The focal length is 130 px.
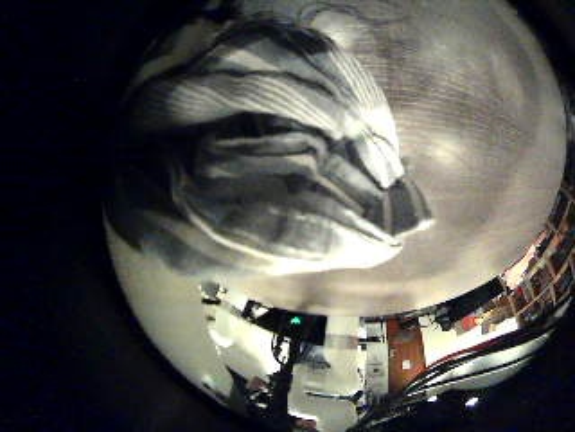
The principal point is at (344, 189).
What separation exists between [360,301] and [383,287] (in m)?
0.064

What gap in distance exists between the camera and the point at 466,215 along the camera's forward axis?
0.085 metres

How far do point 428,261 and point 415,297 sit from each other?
11.8cm

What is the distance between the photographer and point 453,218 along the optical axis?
87mm

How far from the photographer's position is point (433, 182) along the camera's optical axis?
7.5 centimetres

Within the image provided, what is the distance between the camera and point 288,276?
14.6 centimetres

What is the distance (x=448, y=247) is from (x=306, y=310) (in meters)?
0.304

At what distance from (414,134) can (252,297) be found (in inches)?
18.40

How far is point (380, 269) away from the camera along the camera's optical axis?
4.78 inches

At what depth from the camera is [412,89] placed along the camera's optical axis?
53 millimetres

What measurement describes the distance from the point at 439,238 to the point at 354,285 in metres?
0.110

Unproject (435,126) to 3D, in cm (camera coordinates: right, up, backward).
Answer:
(4.9, 3.4, -6.0)

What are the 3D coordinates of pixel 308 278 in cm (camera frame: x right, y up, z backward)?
(-4.5, -10.6, -14.2)

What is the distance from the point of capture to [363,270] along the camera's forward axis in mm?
124

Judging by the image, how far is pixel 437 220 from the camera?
89 millimetres

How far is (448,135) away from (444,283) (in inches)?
8.21

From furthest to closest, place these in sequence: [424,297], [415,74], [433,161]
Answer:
[424,297]
[433,161]
[415,74]

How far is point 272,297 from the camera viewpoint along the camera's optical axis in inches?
8.39

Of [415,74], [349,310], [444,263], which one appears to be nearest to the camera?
[415,74]

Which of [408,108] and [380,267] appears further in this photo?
[380,267]

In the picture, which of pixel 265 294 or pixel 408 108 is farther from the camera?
pixel 265 294

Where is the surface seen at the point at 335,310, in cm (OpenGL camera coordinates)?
(-1.9, -23.3, -20.6)

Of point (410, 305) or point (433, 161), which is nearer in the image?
point (433, 161)
